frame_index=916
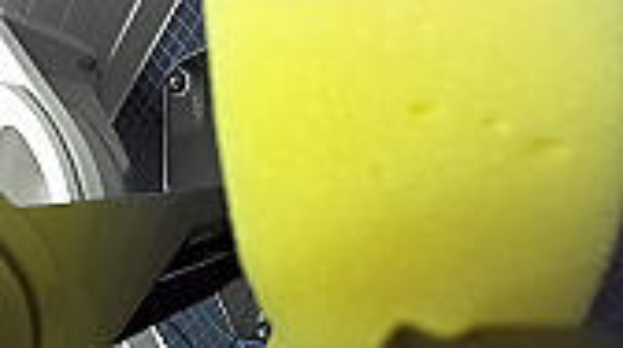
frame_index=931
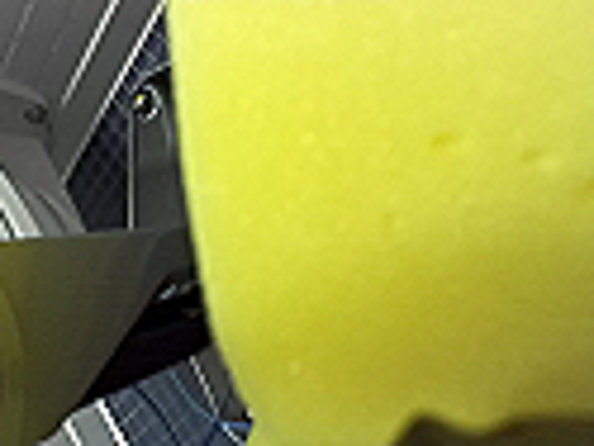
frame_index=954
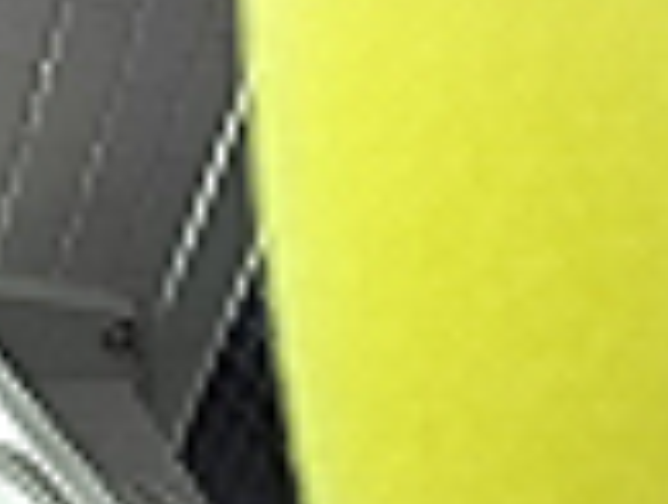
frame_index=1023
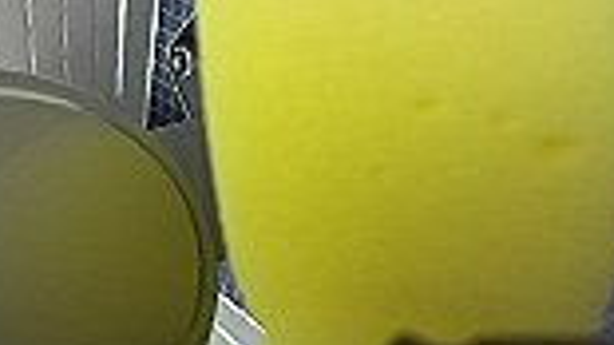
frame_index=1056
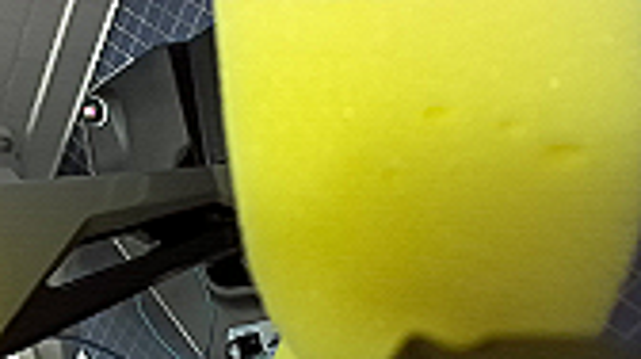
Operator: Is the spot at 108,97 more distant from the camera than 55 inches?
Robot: no
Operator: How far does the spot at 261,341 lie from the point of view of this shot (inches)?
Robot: It's about 18.0 inches away.
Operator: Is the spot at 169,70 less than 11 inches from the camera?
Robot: no
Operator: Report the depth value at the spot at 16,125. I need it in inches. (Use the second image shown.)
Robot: That's 35.6 inches.
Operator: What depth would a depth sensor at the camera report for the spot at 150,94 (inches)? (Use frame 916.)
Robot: About 42.0 inches from the camera.
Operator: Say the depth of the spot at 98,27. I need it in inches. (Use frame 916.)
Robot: Around 33.6 inches.
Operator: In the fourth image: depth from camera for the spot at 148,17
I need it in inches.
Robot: Around 40.0 inches.
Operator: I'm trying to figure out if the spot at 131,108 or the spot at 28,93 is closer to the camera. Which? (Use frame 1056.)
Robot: The spot at 131,108, by the look of it.
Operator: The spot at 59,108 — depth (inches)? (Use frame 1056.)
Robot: Maybe 37.6 inches.
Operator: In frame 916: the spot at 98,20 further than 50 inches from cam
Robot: no
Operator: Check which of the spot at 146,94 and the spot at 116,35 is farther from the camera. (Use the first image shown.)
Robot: The more distant is the spot at 146,94.
